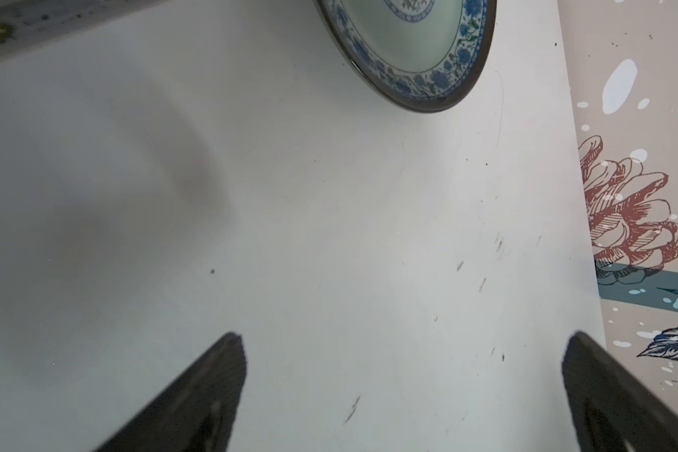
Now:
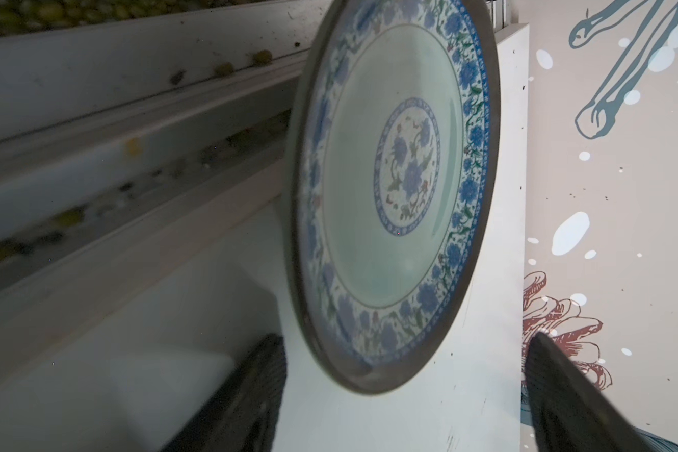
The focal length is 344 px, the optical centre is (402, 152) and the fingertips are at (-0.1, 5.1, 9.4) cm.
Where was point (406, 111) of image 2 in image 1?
out of view
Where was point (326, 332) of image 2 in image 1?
[346, 41]
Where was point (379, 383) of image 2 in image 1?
[405, 100]
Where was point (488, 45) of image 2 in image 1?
out of view
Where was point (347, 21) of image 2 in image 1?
out of view
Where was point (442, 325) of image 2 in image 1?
[455, 96]
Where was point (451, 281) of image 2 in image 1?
[462, 73]
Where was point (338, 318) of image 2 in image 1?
[355, 45]
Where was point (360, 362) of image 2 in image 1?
[379, 80]
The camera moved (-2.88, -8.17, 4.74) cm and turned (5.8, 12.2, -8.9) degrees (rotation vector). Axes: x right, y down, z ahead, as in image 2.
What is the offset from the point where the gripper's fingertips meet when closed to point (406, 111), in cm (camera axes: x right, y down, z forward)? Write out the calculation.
Match in image 1: out of view, so can't triangulate
Depth by eye ≈ 13.4 cm
Right of the camera = (x − centre x) × depth / focal length = (406 − 402) × 13.4 / 344 = 0.2 cm
Down from the camera = (y − centre y) × depth / focal length = (111 − 152) × 13.4 / 344 = -1.6 cm
From the fingertips = (right, down, depth) − fingertips = (0.2, -1.6, 13.4) − (-0.1, 5.1, 9.4) = (0.3, -6.7, 4.0) cm
Would closing now pinch that exact spot? no
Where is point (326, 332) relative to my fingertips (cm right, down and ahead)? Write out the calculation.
Match in image 1: (346, 41)
Lens distortion: small, but non-square pixels can throw off triangulation
Depth by eye ≈ 9.1 cm
Right of the camera ≈ -2.0 cm
Down from the camera ≈ 4.4 cm
From the fingertips = (right, down, depth) − fingertips = (-2.0, 4.4, 9.1) − (-0.1, 5.1, 9.4) = (-1.9, -0.7, -0.3) cm
Would closing now pinch that exact spot? yes
